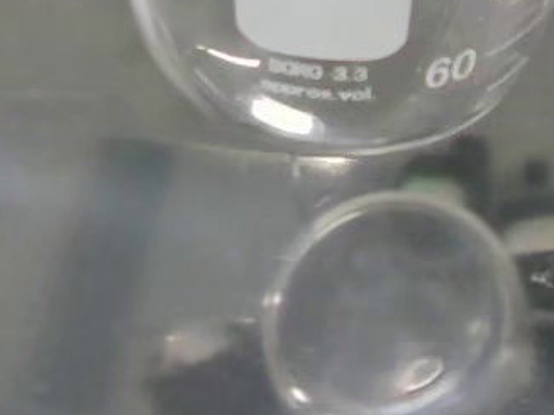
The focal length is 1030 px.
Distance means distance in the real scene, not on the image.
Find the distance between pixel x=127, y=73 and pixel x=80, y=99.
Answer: 0.9 cm
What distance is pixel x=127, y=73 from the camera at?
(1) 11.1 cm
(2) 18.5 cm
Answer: (2) 18.5 cm
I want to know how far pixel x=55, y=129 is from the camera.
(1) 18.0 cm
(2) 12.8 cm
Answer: (1) 18.0 cm
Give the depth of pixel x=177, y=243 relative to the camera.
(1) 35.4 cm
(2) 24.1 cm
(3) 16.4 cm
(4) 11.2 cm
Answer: (3) 16.4 cm
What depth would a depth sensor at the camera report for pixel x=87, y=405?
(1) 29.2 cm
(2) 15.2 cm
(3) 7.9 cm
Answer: (2) 15.2 cm
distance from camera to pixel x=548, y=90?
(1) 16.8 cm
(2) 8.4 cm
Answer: (1) 16.8 cm
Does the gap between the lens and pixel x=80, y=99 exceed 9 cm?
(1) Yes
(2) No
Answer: (1) Yes
